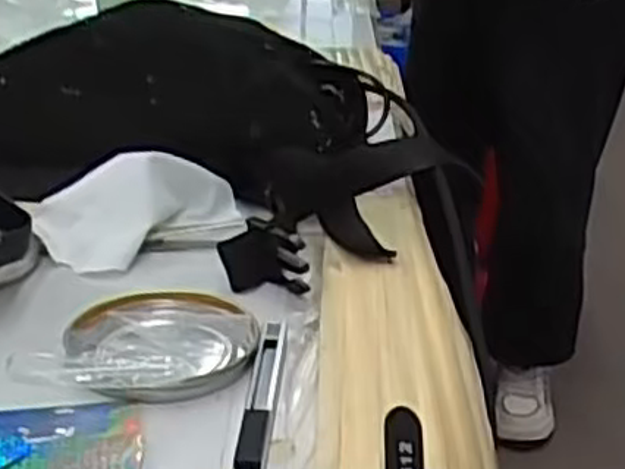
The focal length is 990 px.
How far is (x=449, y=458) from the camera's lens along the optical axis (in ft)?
1.128

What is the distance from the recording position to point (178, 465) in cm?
34.9

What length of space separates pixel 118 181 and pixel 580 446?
1.354m

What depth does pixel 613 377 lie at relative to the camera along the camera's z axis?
1789 millimetres

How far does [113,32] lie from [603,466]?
1.344 meters

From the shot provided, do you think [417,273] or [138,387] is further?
[417,273]

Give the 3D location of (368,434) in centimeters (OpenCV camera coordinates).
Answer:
(2.1, 7.4, 35.9)

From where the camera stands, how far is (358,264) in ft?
1.605

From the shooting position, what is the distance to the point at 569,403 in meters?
1.735

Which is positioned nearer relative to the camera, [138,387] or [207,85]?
[138,387]

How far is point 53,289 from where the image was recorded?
48.2cm

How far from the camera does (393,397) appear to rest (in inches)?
14.96

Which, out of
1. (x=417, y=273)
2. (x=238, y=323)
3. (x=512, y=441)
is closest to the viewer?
(x=238, y=323)

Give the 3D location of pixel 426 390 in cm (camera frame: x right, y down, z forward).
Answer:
(4.4, 6.1, 37.9)

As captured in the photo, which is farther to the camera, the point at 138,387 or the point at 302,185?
the point at 302,185

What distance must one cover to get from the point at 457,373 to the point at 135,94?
32.3 cm

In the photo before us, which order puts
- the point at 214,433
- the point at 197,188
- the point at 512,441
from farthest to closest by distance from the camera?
the point at 512,441 > the point at 197,188 > the point at 214,433

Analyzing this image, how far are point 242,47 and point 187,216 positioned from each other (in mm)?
115

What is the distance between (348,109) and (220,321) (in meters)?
0.215

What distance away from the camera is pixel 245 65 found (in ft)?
1.955

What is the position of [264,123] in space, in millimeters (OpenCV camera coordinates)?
(-29, -67, 600)

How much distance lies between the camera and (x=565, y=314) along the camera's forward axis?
169.7cm

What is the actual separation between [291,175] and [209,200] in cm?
5.5
